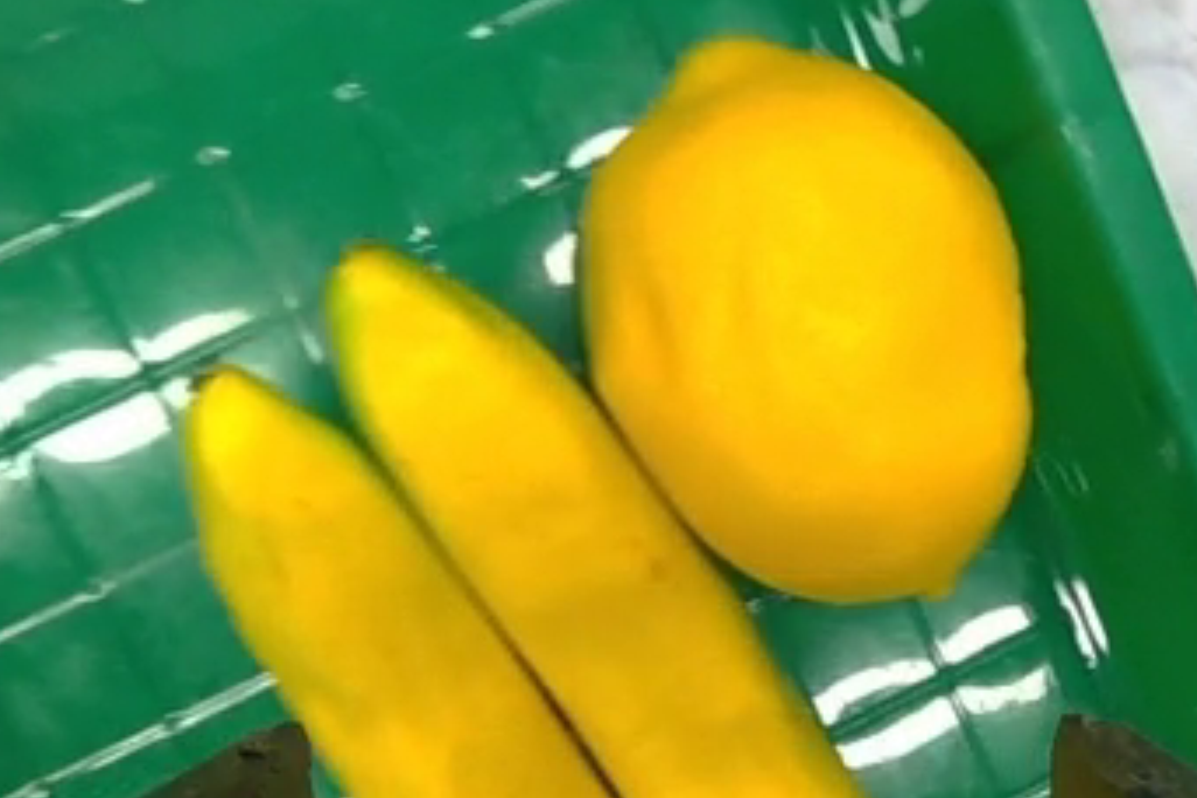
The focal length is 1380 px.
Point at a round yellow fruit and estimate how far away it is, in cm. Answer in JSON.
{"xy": [806, 330], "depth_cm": 18.4}
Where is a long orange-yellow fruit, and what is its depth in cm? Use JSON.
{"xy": [516, 470], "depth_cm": 20.1}
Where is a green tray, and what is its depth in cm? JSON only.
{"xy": [36, 120], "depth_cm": 22.4}
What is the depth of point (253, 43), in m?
0.227
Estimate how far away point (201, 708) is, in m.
0.241
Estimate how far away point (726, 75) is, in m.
0.195
